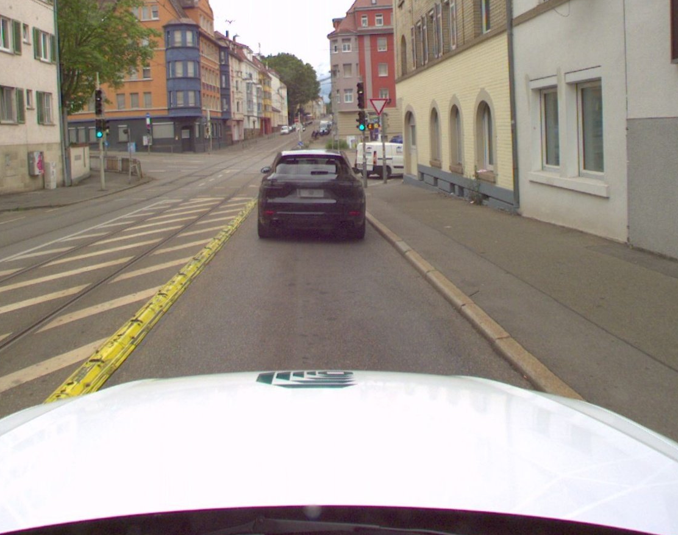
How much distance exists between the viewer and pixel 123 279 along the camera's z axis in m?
7.34

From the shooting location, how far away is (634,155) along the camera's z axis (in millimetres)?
7720

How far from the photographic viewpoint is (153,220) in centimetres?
1399

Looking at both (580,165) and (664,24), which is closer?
(664,24)

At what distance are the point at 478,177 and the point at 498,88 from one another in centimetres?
248

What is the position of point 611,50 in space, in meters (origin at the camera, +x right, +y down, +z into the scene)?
(3.82, -3.00, 8.18)

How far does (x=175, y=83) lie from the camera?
62.1m

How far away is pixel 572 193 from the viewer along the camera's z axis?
9972 mm

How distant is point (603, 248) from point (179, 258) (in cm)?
591

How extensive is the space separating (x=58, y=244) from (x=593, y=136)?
942 cm

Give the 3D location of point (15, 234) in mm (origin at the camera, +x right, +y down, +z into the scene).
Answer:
(-6721, -650, 11926)

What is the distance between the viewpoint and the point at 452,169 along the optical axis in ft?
56.9

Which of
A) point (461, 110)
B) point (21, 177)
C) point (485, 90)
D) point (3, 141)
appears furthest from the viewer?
point (21, 177)

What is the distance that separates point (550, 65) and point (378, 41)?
228ft

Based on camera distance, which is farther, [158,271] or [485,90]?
[485,90]

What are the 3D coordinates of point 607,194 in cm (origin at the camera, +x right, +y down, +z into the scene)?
(383, -107, 876)

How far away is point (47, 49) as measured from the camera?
2636 centimetres

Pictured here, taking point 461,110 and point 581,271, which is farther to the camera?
point 461,110

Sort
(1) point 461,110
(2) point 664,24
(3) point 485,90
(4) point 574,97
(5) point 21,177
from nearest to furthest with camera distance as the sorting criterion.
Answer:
1. (2) point 664,24
2. (4) point 574,97
3. (3) point 485,90
4. (1) point 461,110
5. (5) point 21,177

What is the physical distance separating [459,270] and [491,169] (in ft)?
25.6

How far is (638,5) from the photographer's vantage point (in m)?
7.17

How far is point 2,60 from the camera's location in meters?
22.1

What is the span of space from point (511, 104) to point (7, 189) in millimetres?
20417
